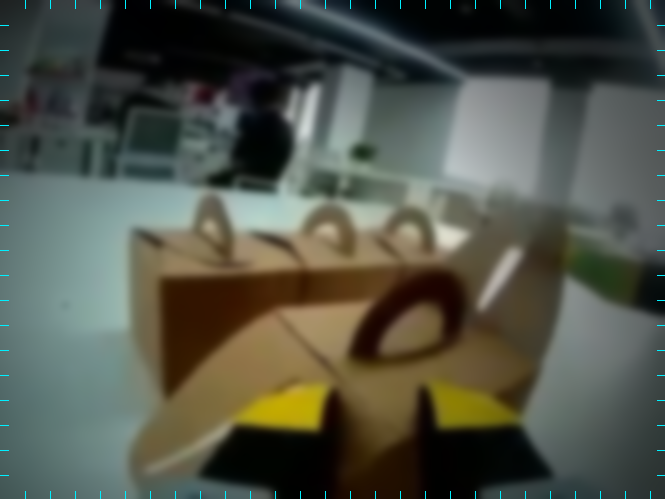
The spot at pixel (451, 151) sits 5.03 metres from the camera.
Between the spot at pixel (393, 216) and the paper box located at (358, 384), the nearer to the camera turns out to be the paper box located at (358, 384).
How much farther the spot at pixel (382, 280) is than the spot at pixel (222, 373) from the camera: 0.16 metres.
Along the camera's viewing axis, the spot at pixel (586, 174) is 3.67 metres out.
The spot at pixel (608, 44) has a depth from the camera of 2.64 metres.
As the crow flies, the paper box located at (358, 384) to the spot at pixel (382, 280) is 0.18 metres.
